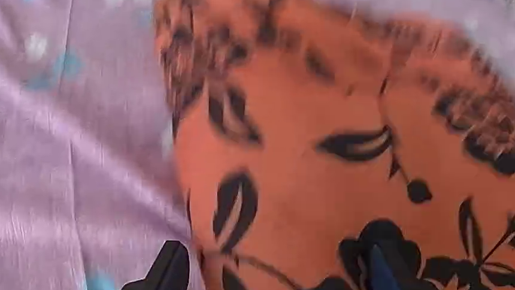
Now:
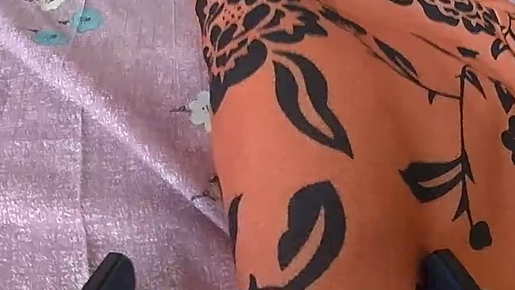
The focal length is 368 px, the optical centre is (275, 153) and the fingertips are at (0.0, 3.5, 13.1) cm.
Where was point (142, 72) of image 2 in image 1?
[119, 109]
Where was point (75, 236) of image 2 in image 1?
[71, 245]
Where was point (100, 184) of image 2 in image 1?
[90, 203]
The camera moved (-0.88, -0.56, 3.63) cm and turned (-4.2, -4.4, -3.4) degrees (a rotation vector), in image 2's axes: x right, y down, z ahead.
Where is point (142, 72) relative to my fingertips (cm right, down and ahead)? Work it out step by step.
In image 1: (119, 109)
Lens distortion: too large to triangulate
Estimated depth ≈ 17.6 cm
Right of the camera ≈ -6.8 cm
Down from the camera ≈ -4.1 cm
Offset = (right, down, depth) − fingertips = (-6.8, -4.1, 17.6) − (0.0, 3.5, 13.1) = (-6.8, -7.6, 4.5) cm
Between the fingers? no
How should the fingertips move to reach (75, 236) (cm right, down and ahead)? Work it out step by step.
In image 1: (71, 245)
Lens distortion: noticeable, but triangulation still works here
With the camera's turn undone = (71, 245) rotated by (4.2, 4.4, 3.4) degrees = (105, 203)
Shift in y = 203 − 236 = -33 px
Pixels from centre = 203 − 153 = 50 px
Depth = (focal length × move down − pixels from centre × move ahead) / shift = (368 × (-0.56) − 50 × 3.63) / (-33) = (-206.08 − 181.5) / (-33) = -387.58 / (-33) = 11.7 cm
Right of the camera ≈ -7.2 cm
Down from the camera ≈ 3.0 cm
Offset = (right, down, depth) − fingertips = (-7.2, 3.0, 11.7) − (0.0, 3.5, 13.1) = (-7.2, -0.5, -1.4) cm
Between the fingers? no
